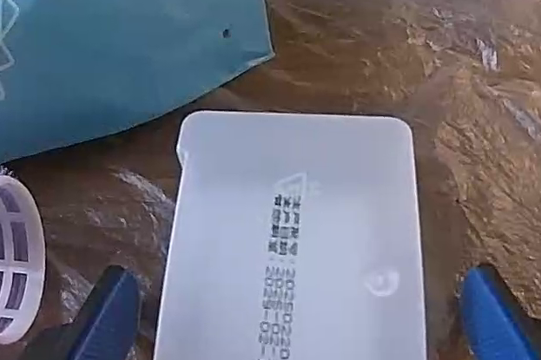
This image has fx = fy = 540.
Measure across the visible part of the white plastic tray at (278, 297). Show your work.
True size ≈ 5.5 cm
Endpoints: (162, 294), (423, 302)
Apparent size = √((423 - 162)² + (302 - 294)²) = 261 px
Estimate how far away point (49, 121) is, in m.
0.12
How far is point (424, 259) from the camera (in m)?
0.12
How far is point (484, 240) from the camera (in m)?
0.12
